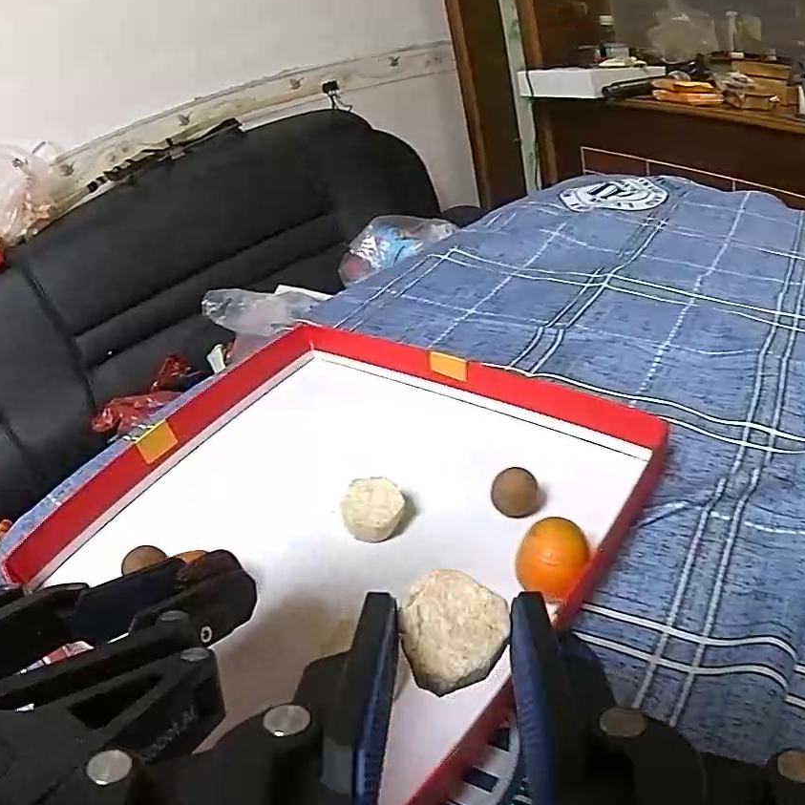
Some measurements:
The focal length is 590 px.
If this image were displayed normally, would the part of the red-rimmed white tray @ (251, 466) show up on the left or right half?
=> left
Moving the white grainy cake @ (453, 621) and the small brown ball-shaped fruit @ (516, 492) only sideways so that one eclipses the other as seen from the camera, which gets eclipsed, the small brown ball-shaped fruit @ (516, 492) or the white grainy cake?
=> the small brown ball-shaped fruit
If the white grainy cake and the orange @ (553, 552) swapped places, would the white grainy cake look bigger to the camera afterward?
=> no
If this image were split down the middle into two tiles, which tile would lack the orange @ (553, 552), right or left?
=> left
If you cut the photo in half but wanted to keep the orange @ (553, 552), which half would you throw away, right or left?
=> left
